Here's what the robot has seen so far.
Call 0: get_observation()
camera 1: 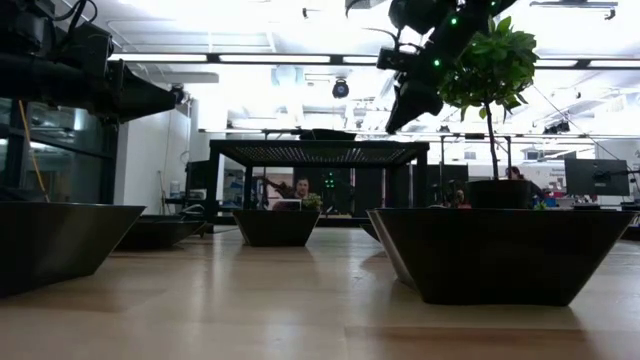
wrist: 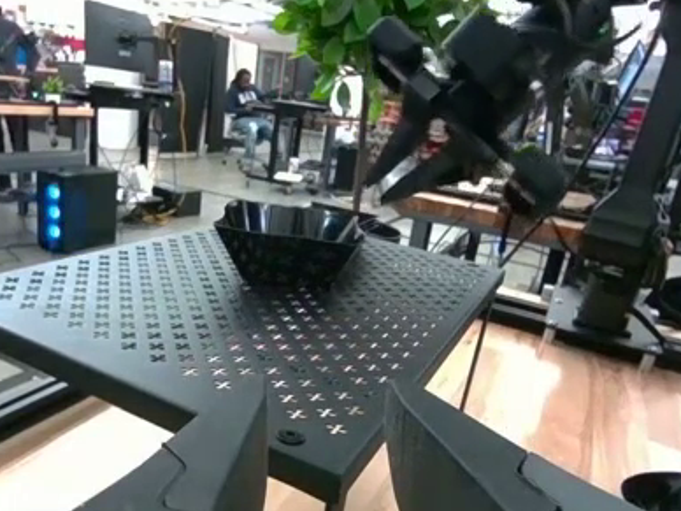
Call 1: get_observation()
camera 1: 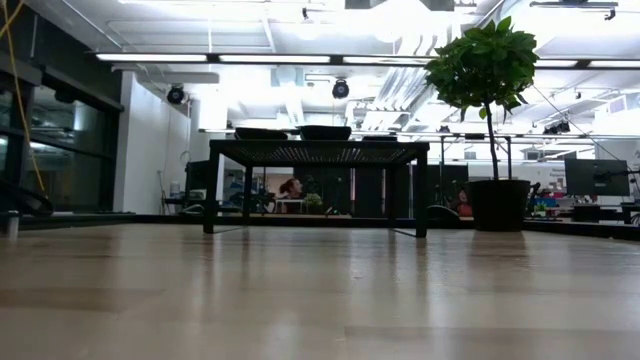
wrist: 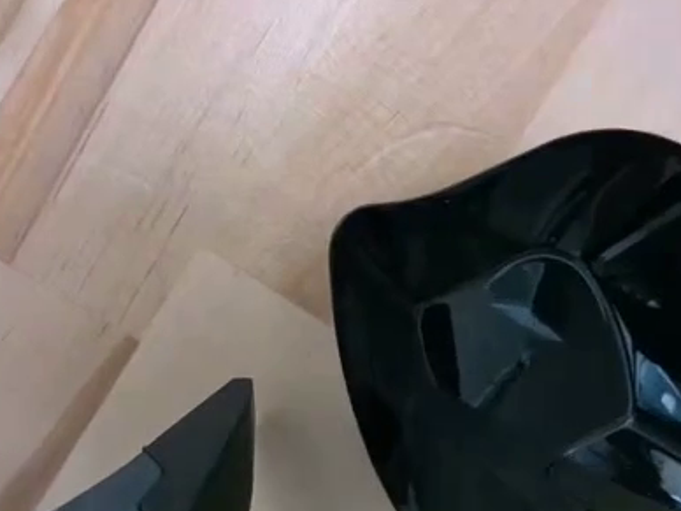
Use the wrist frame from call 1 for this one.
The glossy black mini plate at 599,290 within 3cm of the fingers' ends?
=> no
